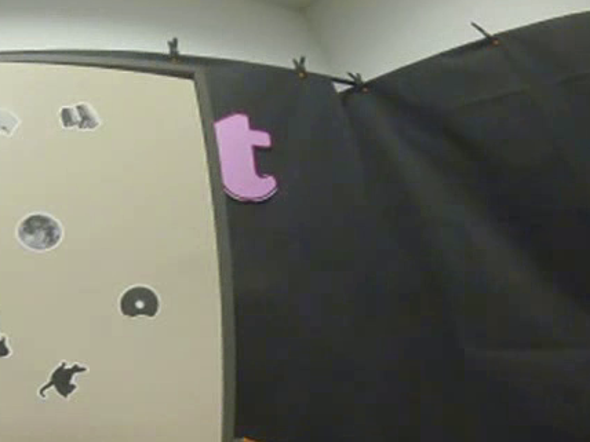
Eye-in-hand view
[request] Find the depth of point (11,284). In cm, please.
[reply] about 35.4 cm
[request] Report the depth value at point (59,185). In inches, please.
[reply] about 15.8 in
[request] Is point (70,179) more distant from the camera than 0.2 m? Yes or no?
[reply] yes
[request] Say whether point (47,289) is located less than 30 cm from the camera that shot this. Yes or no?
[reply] no
